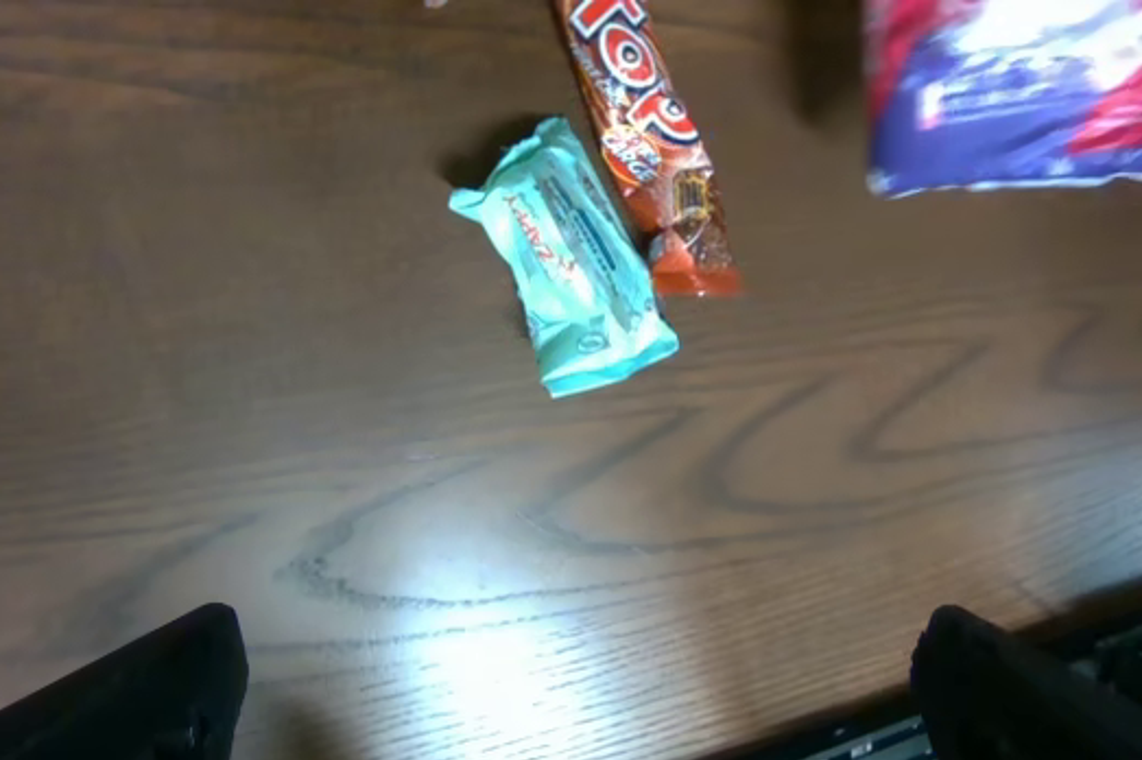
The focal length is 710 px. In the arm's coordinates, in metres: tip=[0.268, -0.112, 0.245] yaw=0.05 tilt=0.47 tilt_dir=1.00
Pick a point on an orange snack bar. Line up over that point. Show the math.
Orange snack bar: at (649, 138)
Spot straight below the gripper: (419, 420)
Gap right in the picture ≈ 0.105 m
Gap up in the picture ≈ 0.134 m
Picture right, in the arm's axes = (cos(yaw), sin(yaw)) = (cos(0.05), sin(0.05)) = (0.999, 0.050)
Picture up, in the arm's axes = (-sin(yaw), cos(yaw)) = (-0.050, 0.999)
Move = gap right × picture right + gap up × picture up = 0.105 × (0.999, 0.050) + 0.134 × (-0.050, 0.999) = (0.098, 0.139) m
Target = tip + move = (0.268, -0.112) + (0.098, 0.139) = (0.366, 0.027) m
Distance to move = √(0.098² + 0.139²) = 0.170 m
Lined up to begin with (within 0.02 m)? 0.170 ≥ 0.02, so no
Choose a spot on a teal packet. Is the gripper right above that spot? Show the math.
Teal packet: at (601, 330)
Spot straight below the gripper: (419, 420)
Gap right in the picture ≈ 0.076 m
Gap up in the picture ≈ 0.043 m
Picture right, in the arm's axes = (cos(yaw), sin(yaw)) = (cos(0.05), sin(0.05)) = (0.999, 0.050)
Picture up, in the arm's axes = (-sin(yaw), cos(yaw)) = (-0.050, 0.999)
Move = gap right × picture right + gap up × picture up = 0.076 × (0.999, 0.050) + 0.043 × (-0.050, 0.999) = (0.074, 0.047) m
Target = tip + move = (0.268, -0.112) + (0.074, 0.047) = (0.342, -0.065) m
Distance to move = √(0.074² + 0.047²) = 0.088 m
Lined up (within 0.02 m)? 0.088 ≥ 0.02, so no
